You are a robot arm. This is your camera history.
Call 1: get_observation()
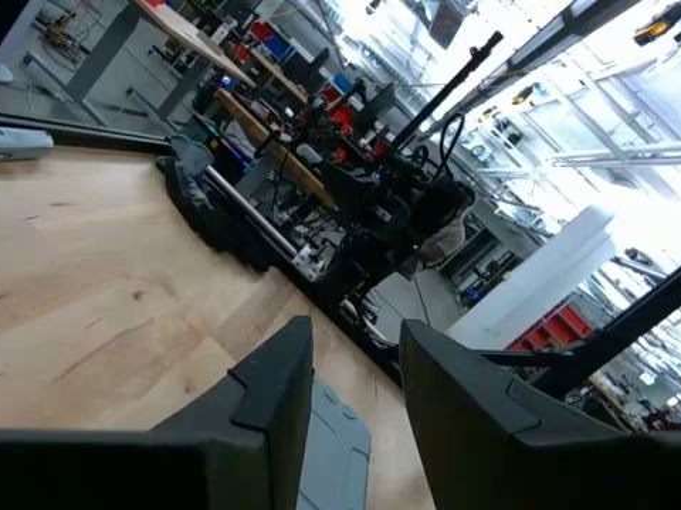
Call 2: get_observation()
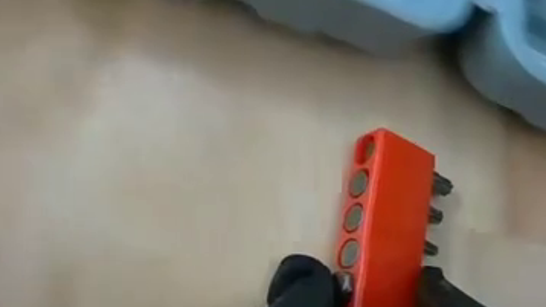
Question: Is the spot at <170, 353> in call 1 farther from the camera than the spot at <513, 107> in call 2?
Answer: yes

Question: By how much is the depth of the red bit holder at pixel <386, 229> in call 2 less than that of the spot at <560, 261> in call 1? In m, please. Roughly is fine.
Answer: 3.8 m

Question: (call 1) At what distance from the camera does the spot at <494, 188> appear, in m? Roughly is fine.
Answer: 4.9 m

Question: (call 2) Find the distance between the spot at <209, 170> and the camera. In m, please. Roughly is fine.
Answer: 0.1 m

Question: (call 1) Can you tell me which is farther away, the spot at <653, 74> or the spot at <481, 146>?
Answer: the spot at <481, 146>

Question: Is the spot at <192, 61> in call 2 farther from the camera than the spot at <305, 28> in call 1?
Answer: no

